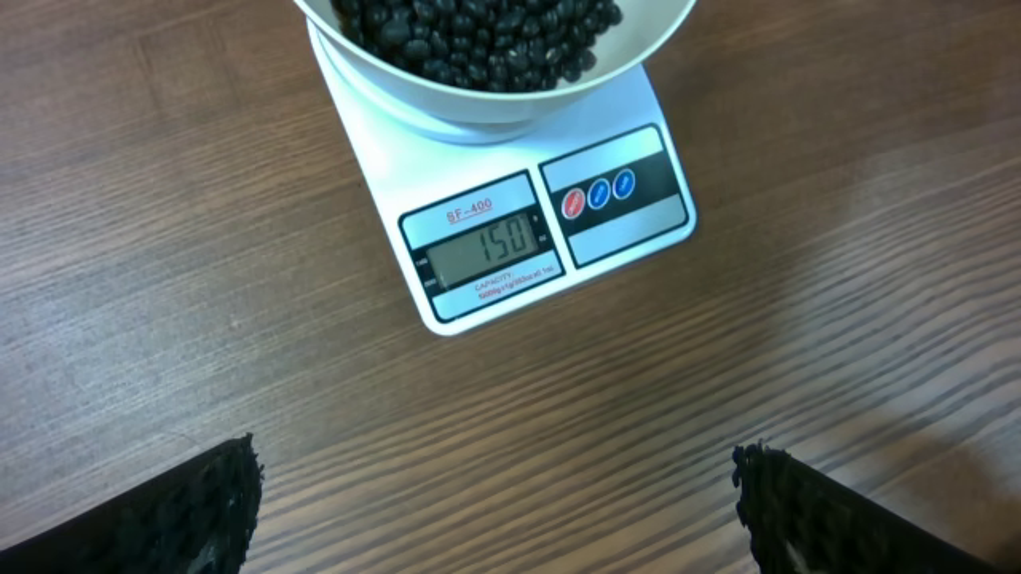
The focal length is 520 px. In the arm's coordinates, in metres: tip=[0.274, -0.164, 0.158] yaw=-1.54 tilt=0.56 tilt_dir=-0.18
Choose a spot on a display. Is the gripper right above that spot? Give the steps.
Display: at (484, 252)
Where the gripper would land: (465, 385)
Error right in the image ≈ 0.007 m
Error up in the image ≈ 0.065 m
Image right, in the arm's axes = (cos(yaw), sin(yaw)) = (cos(-1.54), sin(-1.54)) = (0.031, -1.000)
Image up, in the arm's axes = (-sin(yaw), cos(yaw)) = (1.000, 0.031)
Move = error right × image right + error up × image up = 0.007 × (0.031, -1.000) + 0.065 × (1.000, 0.031) = (0.065, -0.005) m
Target = tip + move = (0.274, -0.164) + (0.065, -0.005) = (0.339, -0.169) m
Distance to move = √(0.065² + (-0.005)²) = 0.065 m
Lined up (within 0.02 m)? 0.065 ≥ 0.02, so no
